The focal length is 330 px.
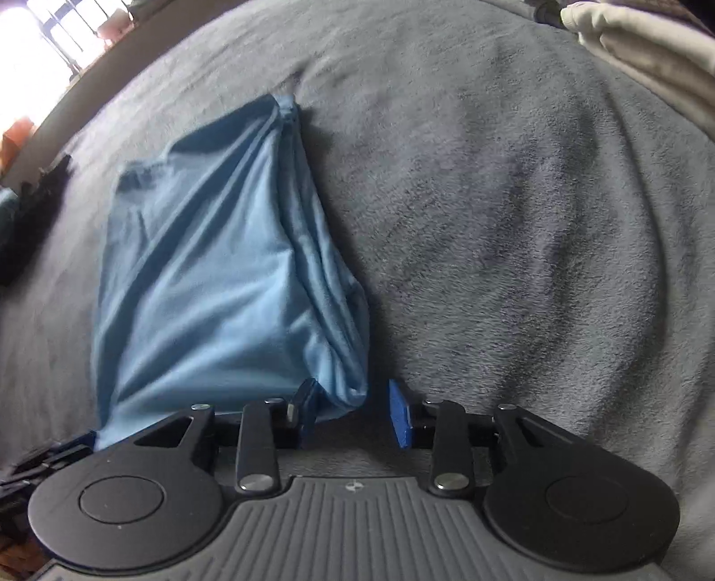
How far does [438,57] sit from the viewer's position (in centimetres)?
24.3

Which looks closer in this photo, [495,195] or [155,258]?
[495,195]

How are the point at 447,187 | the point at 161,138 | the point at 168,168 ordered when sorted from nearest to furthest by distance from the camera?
the point at 447,187 → the point at 168,168 → the point at 161,138

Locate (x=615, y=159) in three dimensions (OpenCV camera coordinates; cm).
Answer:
(18.1, -10.4, 16.3)

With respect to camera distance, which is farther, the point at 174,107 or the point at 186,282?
the point at 174,107

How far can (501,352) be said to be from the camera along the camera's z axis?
0.154 metres

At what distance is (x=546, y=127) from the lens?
0.605 feet

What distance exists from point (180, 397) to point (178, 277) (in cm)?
9.0

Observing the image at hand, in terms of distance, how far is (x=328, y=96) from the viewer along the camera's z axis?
0.854ft

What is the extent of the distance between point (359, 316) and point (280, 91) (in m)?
0.265

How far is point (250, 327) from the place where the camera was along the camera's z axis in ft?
0.587

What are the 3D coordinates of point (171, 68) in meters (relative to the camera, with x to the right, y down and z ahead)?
(-0.396, -0.514, 0.494)

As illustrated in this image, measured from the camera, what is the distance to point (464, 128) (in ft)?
0.665

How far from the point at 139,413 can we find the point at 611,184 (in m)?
0.359

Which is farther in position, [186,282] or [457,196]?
[186,282]

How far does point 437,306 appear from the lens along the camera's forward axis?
0.563 feet

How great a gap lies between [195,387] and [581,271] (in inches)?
9.15

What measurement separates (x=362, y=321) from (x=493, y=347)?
69mm

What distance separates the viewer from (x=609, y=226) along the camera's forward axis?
6.07 inches

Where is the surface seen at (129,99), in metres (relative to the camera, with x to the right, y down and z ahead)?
(-0.516, -0.475, 0.517)

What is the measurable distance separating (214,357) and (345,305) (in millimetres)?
83

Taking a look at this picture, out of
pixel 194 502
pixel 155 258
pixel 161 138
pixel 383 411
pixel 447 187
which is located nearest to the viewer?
pixel 194 502

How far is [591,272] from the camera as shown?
0.497 feet
